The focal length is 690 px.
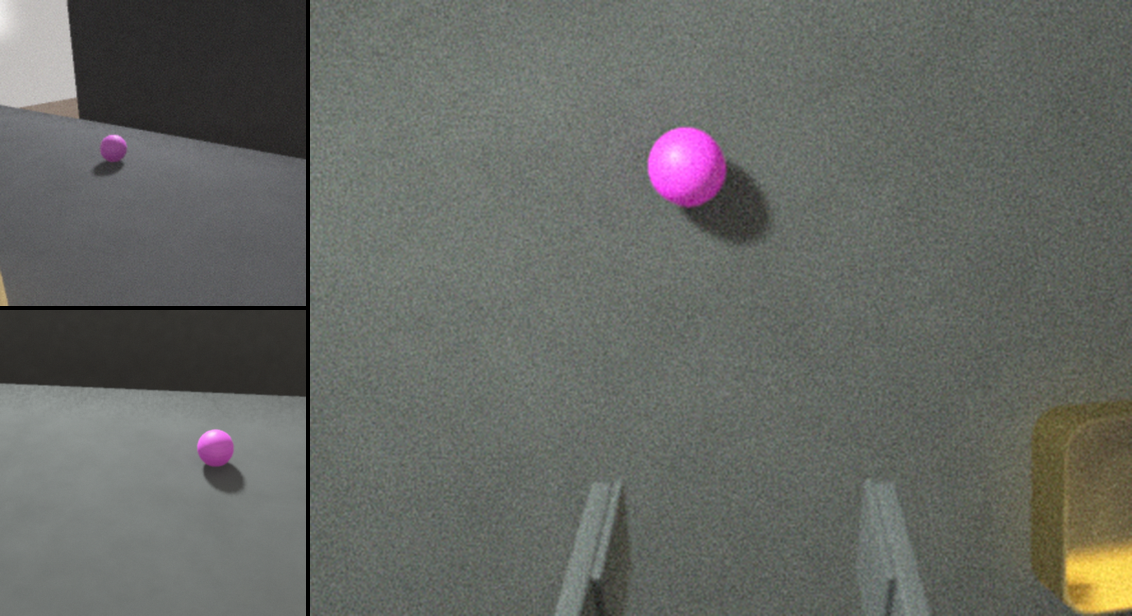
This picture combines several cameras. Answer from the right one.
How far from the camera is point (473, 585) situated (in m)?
0.418

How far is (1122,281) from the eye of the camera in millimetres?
453

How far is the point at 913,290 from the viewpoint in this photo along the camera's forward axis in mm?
436

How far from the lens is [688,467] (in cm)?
42.8

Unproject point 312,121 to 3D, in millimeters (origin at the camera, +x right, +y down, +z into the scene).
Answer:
(-221, -102, 384)

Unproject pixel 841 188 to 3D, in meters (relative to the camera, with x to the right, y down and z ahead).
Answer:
(0.075, -0.074, 0.424)

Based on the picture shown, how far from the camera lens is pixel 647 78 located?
40.4cm

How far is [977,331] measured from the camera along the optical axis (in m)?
0.444

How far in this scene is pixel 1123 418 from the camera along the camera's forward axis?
1.385 ft

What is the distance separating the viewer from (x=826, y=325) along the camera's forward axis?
43.1 centimetres

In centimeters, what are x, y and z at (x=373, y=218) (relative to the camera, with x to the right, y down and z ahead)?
(-19.3, -5.0, 39.3)

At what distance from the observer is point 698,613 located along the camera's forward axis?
438 millimetres

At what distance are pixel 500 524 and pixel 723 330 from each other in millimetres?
177
